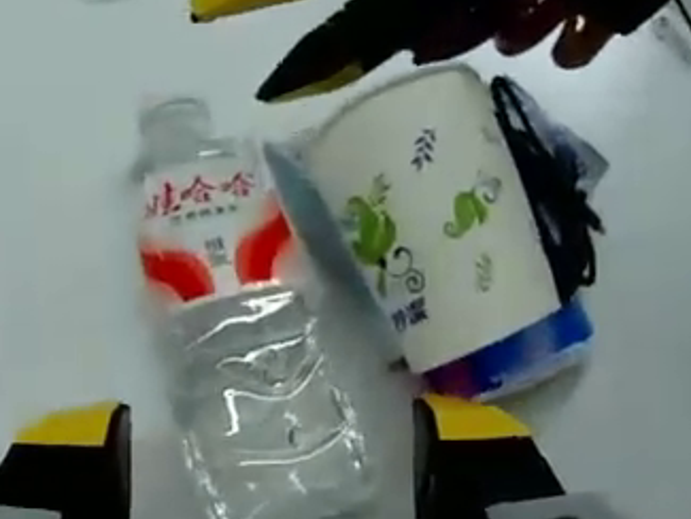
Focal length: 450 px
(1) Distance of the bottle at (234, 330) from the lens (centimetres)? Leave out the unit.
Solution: 11.3
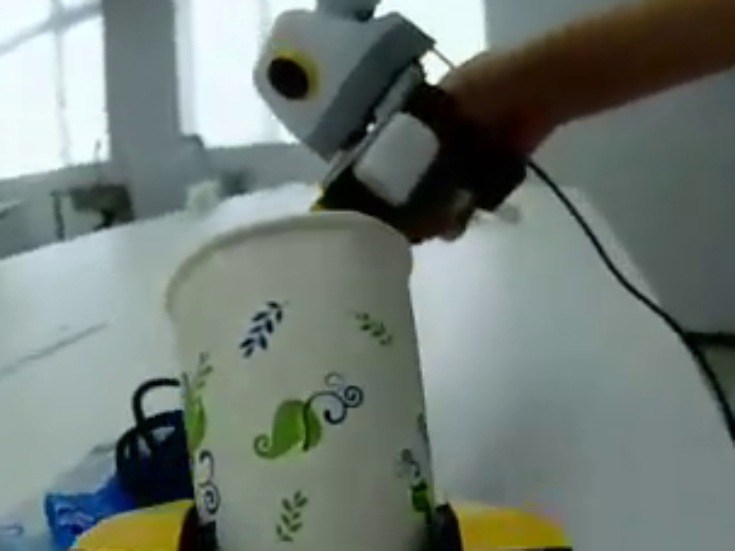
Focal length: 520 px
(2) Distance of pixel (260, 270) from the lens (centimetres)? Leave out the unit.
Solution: 10.8
